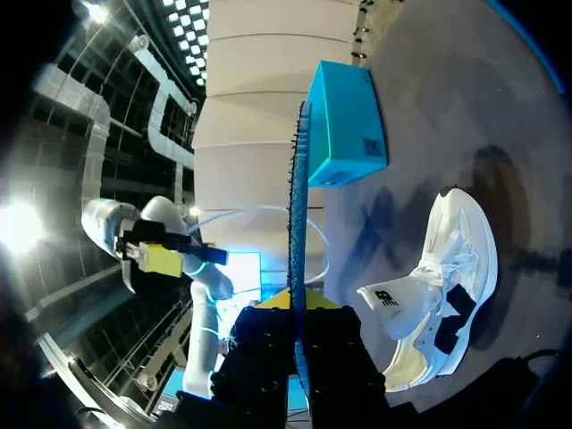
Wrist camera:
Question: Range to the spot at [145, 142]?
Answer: approximately 337.2 cm

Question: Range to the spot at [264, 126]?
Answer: approximately 173.4 cm

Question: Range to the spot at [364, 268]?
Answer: approximately 51.8 cm

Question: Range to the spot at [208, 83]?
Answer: approximately 160.9 cm

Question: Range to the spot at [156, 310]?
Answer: approximately 390.6 cm

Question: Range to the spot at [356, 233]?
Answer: approximately 58.1 cm

